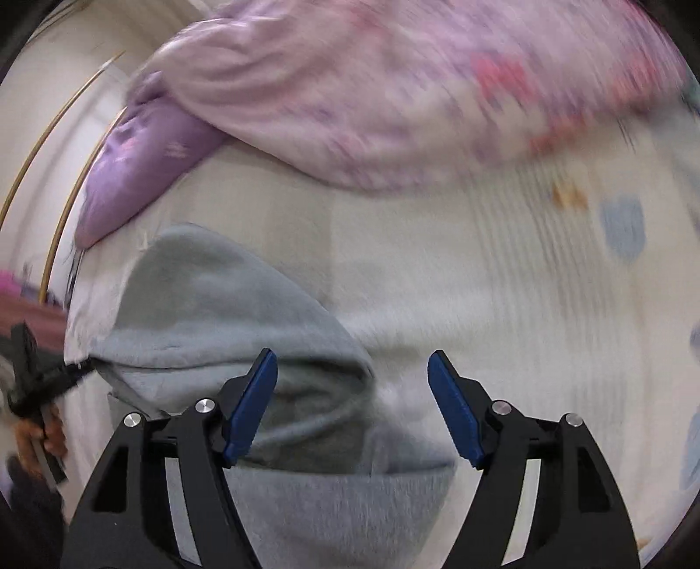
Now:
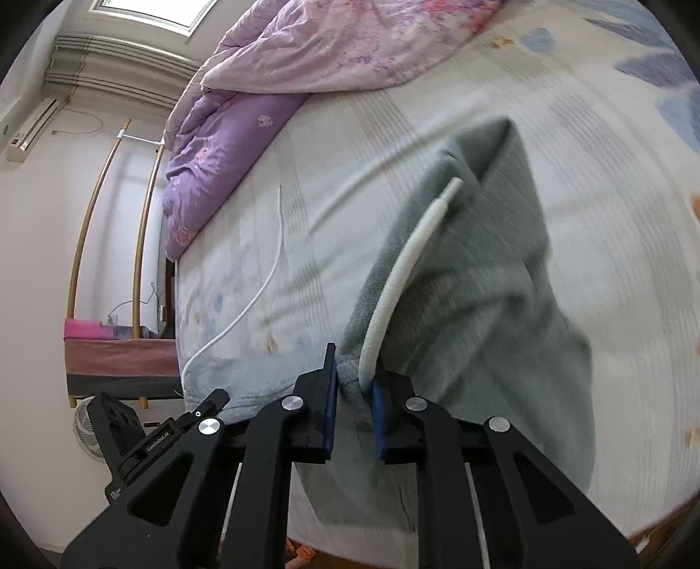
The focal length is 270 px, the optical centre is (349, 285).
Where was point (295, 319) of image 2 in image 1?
hidden
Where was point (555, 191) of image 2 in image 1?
hidden
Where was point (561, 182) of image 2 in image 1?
hidden
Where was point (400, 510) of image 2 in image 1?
out of view
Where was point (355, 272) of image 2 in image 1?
hidden
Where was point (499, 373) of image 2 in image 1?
out of view
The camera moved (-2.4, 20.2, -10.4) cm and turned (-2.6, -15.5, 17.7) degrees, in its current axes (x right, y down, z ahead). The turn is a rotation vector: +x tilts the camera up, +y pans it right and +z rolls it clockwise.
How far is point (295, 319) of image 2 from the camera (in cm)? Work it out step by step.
Same point in image 1: hidden, so can't triangulate
Depth ≈ 44.9 cm
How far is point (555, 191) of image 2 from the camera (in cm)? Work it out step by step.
Same point in image 1: hidden, so can't triangulate
Depth ≈ 22.6 cm
